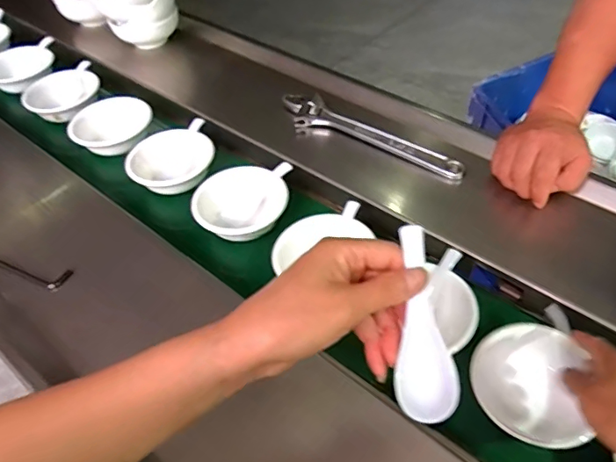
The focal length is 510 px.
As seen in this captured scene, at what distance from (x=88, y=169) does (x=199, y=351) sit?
2.082ft

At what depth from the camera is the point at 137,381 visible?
0.949ft

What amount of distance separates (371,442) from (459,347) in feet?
0.58

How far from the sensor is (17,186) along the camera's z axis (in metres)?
1.40

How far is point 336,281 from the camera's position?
0.983 ft

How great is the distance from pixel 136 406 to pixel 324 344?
0.11 meters

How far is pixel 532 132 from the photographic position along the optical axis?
566 millimetres

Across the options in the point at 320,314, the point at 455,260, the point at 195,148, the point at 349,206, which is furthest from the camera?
the point at 195,148

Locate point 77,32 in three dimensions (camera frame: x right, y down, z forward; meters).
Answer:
(-0.436, -0.377, 1.002)

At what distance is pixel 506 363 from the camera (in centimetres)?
48.2

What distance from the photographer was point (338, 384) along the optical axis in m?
0.58

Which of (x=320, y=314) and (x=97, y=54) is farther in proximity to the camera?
(x=97, y=54)

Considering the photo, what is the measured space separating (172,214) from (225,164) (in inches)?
4.60

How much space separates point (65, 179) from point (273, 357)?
1.31 metres

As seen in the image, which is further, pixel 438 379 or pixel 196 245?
pixel 196 245

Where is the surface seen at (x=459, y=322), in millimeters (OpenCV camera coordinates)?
(149, 91, 490)

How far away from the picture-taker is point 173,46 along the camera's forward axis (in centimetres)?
95.8

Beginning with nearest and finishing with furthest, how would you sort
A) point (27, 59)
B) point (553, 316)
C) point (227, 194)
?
1. point (553, 316)
2. point (227, 194)
3. point (27, 59)

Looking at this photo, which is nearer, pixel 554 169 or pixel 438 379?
pixel 438 379

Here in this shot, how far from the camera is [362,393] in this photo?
58.0cm

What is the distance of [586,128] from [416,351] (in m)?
1.13

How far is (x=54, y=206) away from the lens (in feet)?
4.88

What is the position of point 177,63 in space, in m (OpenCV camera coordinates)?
(-0.240, -0.311, 0.966)
